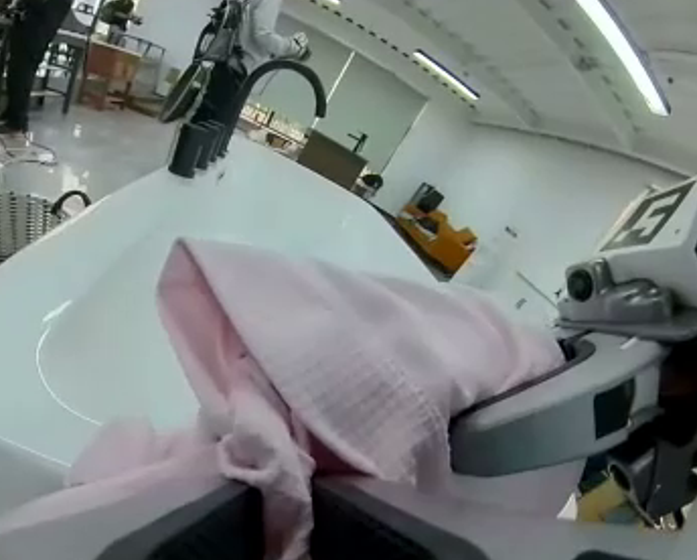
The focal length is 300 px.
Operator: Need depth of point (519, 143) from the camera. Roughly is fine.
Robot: Around 4.8 m.
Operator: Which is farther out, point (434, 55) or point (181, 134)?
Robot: Point (434, 55).
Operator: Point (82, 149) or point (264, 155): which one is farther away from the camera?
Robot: Point (82, 149).
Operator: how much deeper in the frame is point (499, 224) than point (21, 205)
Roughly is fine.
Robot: Around 4.2 m.
